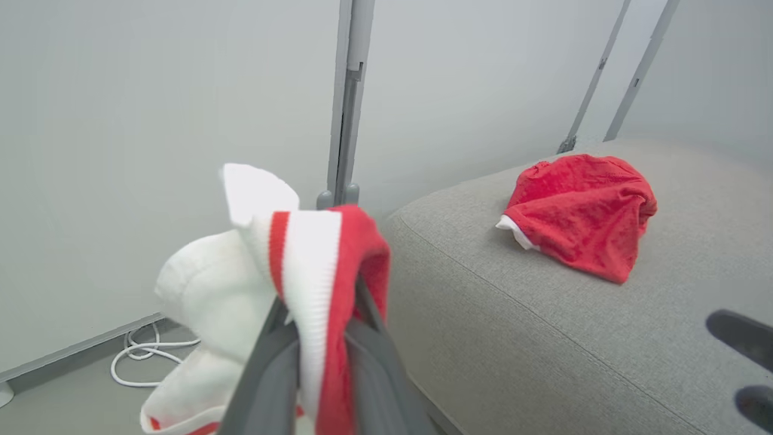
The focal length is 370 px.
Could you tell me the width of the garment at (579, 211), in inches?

6.2 in

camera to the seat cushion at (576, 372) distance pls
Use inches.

14.3 in

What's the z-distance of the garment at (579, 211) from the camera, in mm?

423 mm

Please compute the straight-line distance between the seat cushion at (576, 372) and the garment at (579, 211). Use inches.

7.2 in

